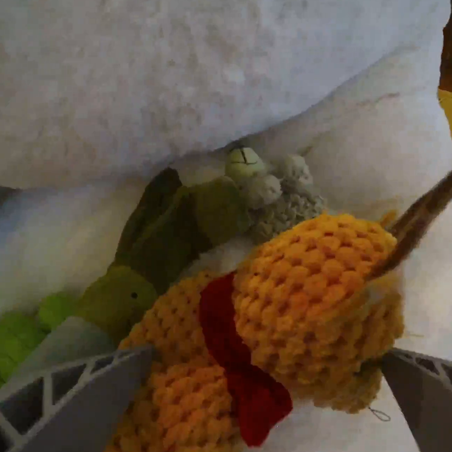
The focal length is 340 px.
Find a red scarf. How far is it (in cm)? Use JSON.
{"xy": [242, 378], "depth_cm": 11.2}
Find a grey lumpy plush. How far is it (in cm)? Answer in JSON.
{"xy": [275, 198], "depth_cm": 20.8}
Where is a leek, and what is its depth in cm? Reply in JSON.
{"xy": [164, 222], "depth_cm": 19.4}
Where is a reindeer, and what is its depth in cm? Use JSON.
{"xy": [251, 335], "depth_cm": 10.6}
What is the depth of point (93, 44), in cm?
10.1
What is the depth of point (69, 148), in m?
0.136
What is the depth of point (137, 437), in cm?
10.7
